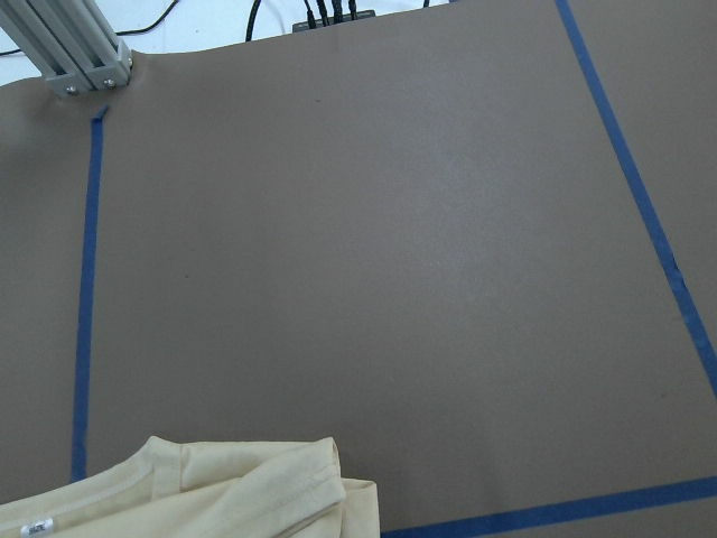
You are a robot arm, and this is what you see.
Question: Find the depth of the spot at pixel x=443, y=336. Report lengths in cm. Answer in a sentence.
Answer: The z-distance from the camera to the spot at pixel x=443, y=336 is 33.5 centimetres.

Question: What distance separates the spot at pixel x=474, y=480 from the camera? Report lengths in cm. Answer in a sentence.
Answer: The spot at pixel x=474, y=480 has a depth from the camera of 30.0 centimetres.

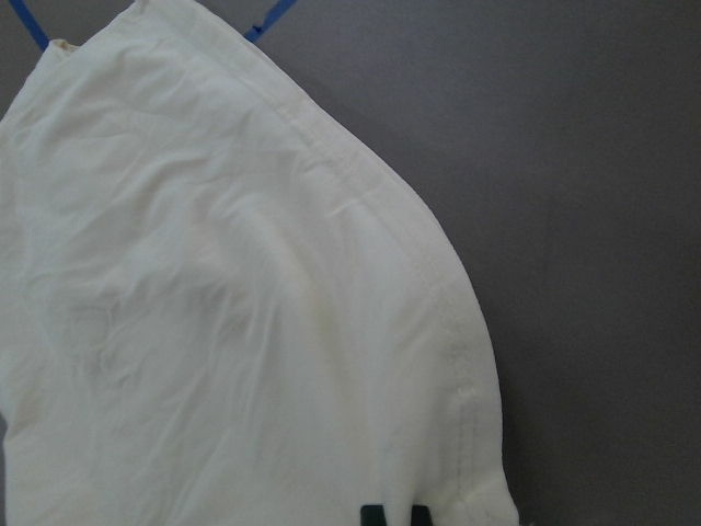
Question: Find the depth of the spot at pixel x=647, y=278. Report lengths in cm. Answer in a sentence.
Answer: The z-distance from the camera to the spot at pixel x=647, y=278 is 23.6 centimetres.

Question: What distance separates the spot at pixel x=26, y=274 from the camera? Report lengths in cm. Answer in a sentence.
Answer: The spot at pixel x=26, y=274 has a depth from the camera of 35.1 centimetres.

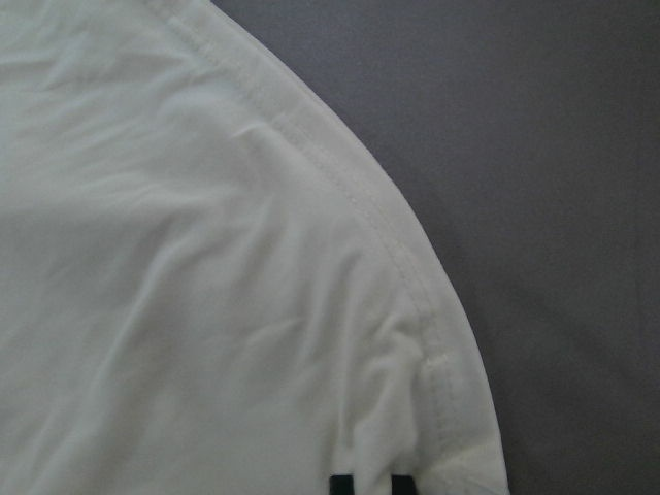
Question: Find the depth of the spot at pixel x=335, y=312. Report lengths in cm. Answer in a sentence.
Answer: The z-distance from the camera to the spot at pixel x=335, y=312 is 16.8 centimetres.

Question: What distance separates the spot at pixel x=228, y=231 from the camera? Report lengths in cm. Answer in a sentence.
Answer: The spot at pixel x=228, y=231 has a depth from the camera of 18.8 centimetres.

